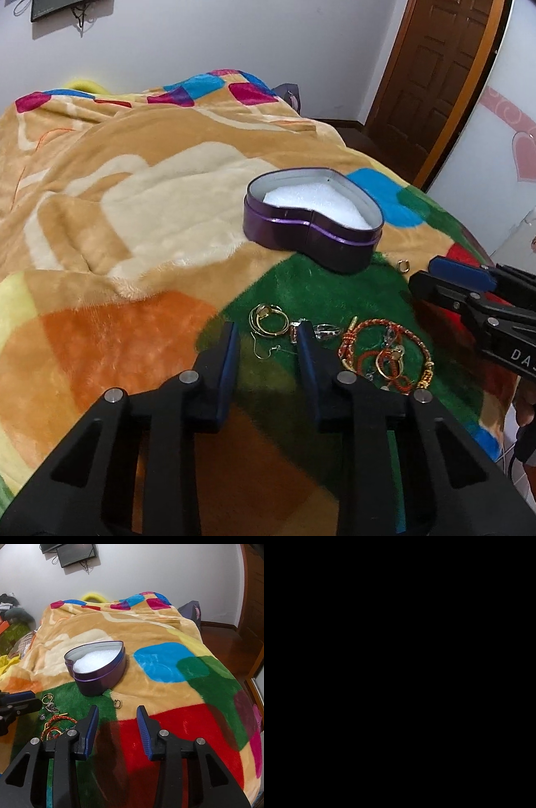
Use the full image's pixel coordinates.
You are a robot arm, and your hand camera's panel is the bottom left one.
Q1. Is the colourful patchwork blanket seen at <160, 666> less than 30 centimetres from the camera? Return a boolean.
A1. true

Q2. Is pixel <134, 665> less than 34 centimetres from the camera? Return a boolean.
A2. true

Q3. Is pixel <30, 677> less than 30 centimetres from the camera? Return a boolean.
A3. true

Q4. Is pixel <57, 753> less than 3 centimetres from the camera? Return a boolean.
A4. false

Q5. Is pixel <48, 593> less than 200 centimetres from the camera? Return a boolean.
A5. true

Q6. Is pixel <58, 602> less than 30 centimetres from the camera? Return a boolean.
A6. false

